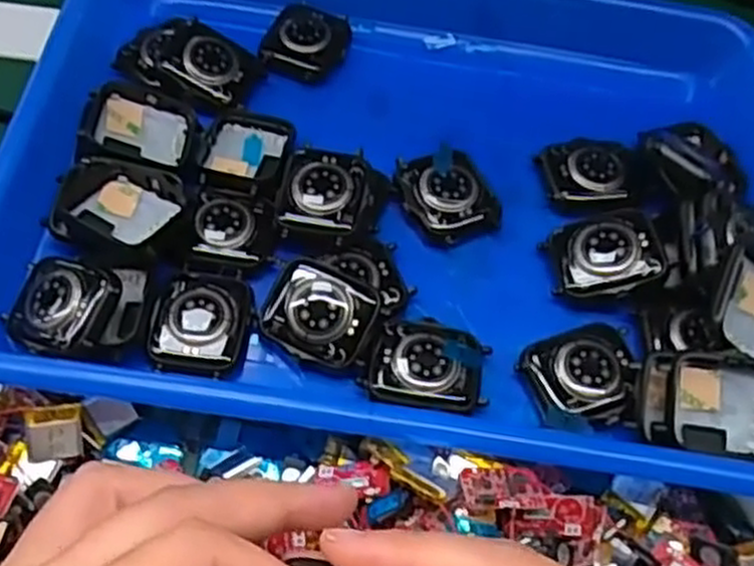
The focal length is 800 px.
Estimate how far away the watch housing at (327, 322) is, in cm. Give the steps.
Edges: (270, 293), (371, 340)
Actual span ~ 4.2 cm
Span in the image = sqrt((371 - 270)**2 + (340 - 293)**2) = 111 px
Distance = focal length * actual span / span in the image = 800 * 4.2 / 111 = 30.3 cm
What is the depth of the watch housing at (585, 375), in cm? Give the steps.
Edges: (516, 368), (639, 368)
Actual span ~ 4.6 cm
Span in the image = 639 - 516 = 123 px
Distance = focal length * actual span / span in the image = 800 * 4.6 / 123 = 29.9 cm
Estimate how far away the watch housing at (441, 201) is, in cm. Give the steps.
Edges: (441, 144), (476, 237)
Actual span ~ 4.2 cm
Span in the image = sqrt((476 - 441)**2 + (237 - 144)**2) = 99 px
Distance = focal length * actual span / span in the image = 800 * 4.2 / 99 = 33.9 cm
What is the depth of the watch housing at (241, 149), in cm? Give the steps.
Edges: (203, 143), (286, 161)
Actual span ~ 3.7 cm
Span in the image = sqrt((286 - 203)**2 + (161 - 143)**2) = 85 px
Distance = focal length * actual span / span in the image = 800 * 3.7 / 85 = 34.8 cm
